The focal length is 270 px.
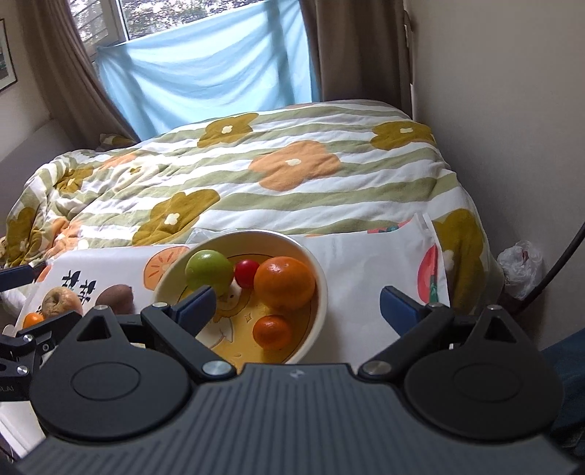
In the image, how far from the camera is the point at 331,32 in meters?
1.072

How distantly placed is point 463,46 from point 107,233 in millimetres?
1408

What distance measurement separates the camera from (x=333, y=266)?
1.076 ft

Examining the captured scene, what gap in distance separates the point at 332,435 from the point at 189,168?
1075mm

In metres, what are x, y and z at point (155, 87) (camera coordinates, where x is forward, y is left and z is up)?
(1.381, 0.870, 0.849)

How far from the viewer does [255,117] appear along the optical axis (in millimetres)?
1169

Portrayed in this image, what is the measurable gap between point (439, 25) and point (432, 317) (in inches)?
45.65

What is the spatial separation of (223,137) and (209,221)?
0.552 m

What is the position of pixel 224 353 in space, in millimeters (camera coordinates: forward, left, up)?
(256, 74, -135)

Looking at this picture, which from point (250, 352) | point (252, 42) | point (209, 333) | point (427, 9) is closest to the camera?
point (250, 352)

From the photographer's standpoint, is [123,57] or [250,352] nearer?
[250,352]

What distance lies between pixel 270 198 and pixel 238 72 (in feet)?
3.457

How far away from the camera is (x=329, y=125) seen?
3.340 ft

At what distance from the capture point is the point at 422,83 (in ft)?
3.467

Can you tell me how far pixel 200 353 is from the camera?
0.063m

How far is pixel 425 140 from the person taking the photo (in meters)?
0.816

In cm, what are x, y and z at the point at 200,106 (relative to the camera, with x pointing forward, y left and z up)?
(148.7, 57.7, 72.2)

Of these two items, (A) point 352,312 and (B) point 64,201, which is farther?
(B) point 64,201

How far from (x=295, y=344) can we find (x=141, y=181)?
40.04 inches

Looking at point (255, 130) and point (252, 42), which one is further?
point (252, 42)

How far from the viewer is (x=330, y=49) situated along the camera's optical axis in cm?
114.2

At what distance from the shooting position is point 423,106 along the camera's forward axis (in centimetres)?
113.1

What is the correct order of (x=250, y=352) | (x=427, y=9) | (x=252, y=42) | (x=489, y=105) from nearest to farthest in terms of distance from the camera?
(x=250, y=352) → (x=489, y=105) → (x=427, y=9) → (x=252, y=42)
